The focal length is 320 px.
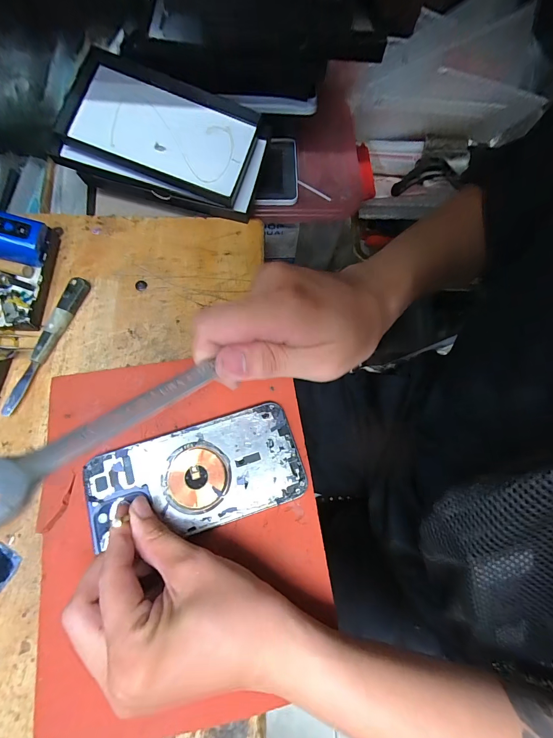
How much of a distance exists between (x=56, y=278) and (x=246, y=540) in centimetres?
29.2

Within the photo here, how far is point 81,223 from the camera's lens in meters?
0.325

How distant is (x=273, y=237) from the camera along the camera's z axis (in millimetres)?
426

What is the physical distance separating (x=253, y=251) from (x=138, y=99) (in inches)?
7.09

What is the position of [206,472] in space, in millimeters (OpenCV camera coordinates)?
(-53, 79, 238)

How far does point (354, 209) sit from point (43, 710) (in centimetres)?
50.8

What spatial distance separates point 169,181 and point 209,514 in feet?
0.982

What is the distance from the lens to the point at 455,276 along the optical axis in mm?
256

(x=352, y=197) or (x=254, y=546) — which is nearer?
(x=254, y=546)

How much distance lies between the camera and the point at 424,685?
18.0 cm

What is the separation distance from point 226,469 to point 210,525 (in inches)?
1.59

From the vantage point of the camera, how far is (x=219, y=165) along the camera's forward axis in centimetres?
32.2

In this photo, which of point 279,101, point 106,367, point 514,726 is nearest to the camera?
point 514,726

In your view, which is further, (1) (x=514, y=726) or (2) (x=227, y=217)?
(2) (x=227, y=217)

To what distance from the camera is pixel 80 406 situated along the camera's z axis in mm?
259

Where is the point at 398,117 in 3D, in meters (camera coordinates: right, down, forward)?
(0.159, -0.323, 0.429)

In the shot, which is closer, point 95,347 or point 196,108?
point 95,347

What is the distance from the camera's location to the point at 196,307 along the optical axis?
0.300 m

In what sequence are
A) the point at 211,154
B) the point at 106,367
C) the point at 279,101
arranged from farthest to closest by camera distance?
the point at 279,101
the point at 211,154
the point at 106,367

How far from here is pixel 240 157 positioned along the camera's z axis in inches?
12.72

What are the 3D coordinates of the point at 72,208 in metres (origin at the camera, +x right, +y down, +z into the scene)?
(-0.267, -0.208, 0.426)

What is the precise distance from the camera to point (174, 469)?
23.8 cm

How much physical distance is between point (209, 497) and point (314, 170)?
1.292 ft
